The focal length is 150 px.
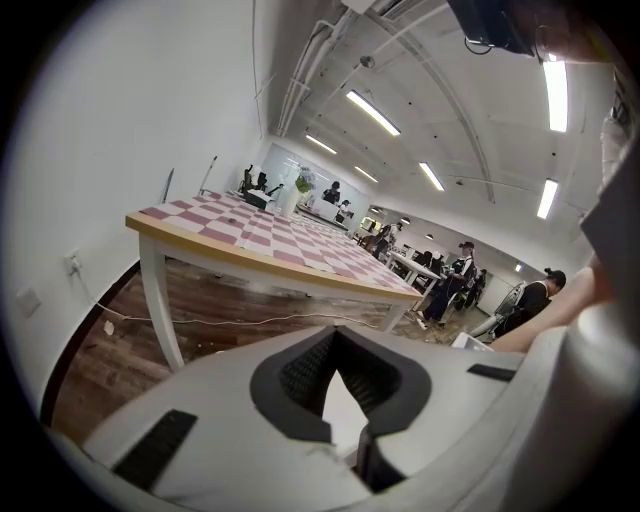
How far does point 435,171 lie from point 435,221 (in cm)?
143.4

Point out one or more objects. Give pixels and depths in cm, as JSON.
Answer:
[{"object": "checked table", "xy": [269, 246], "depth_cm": 38.4}]

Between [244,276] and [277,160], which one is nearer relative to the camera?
[244,276]

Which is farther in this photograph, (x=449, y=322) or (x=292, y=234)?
(x=449, y=322)

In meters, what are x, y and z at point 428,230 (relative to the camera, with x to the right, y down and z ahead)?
(3.212, -0.736, 4.282)

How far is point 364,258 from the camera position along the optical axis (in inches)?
30.58

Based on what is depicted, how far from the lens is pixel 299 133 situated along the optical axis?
3.838 metres

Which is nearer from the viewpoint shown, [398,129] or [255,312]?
[255,312]

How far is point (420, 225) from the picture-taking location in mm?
4452

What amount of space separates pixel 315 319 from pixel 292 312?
0.670 ft

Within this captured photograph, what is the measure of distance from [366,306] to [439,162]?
3.944 meters

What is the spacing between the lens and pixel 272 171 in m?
4.035

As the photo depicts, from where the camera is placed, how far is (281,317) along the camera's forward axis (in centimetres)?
107.7

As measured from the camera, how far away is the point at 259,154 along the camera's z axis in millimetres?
3774

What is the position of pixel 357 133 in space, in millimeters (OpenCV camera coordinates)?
(838, -3347, 3533)

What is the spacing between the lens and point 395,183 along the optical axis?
15.645 ft

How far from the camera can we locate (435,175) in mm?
2812

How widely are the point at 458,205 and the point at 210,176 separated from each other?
18.170ft
